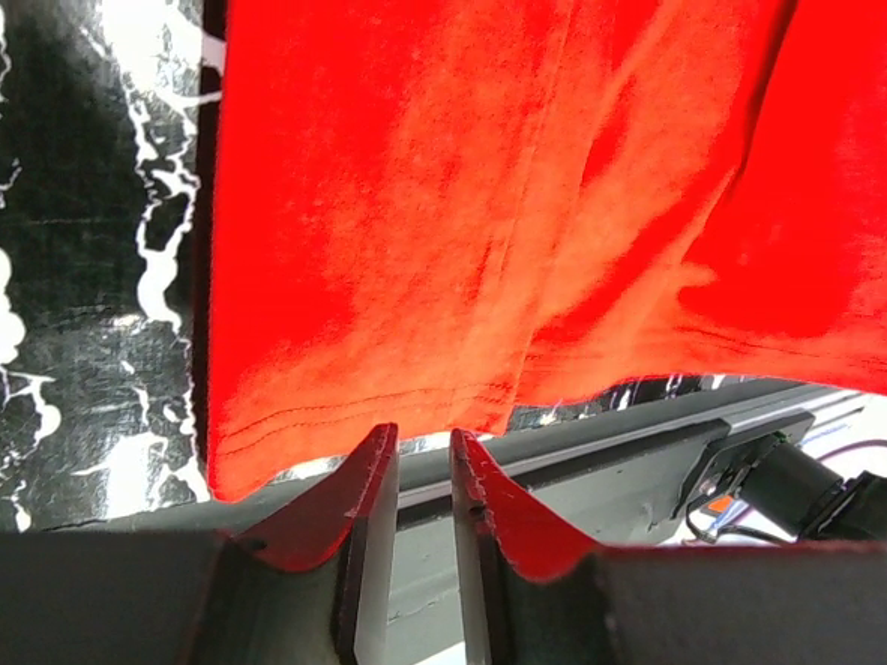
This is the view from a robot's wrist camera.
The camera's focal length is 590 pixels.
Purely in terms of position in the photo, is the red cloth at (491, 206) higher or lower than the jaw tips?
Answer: higher
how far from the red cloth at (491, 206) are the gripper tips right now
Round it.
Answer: about 8 centimeters
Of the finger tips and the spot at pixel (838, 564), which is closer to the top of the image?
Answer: the finger tips
